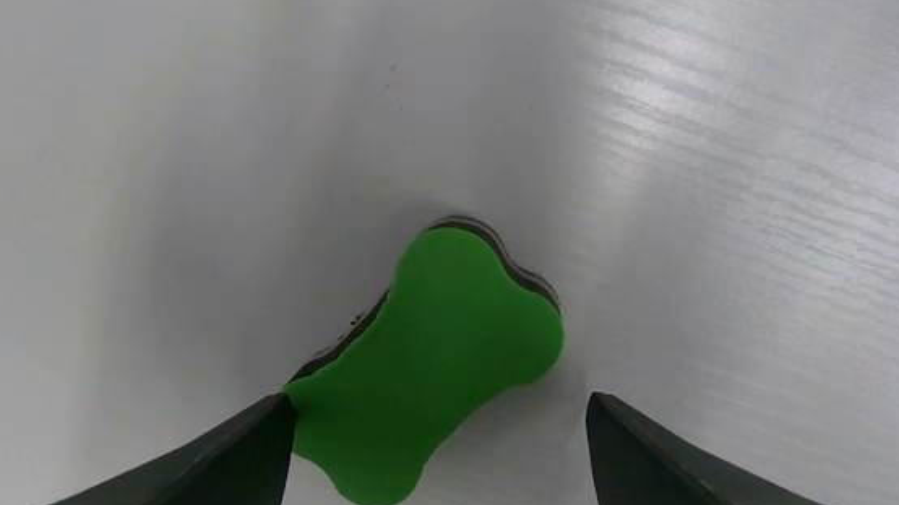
From the tips of the fingers, how far forward along the approach axis is the green eraser at pixel [434, 356]?

8 millimetres.

